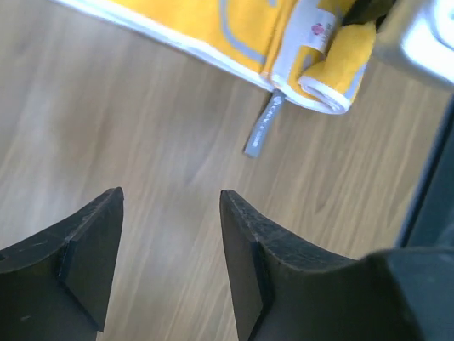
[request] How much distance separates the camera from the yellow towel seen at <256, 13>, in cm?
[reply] I'd say 26 cm.
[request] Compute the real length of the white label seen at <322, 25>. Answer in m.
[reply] It comes to about 0.03 m.
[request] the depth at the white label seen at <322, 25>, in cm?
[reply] The white label seen at <322, 25> sits about 27 cm away.
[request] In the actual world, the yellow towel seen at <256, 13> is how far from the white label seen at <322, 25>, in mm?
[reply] About 56 mm.
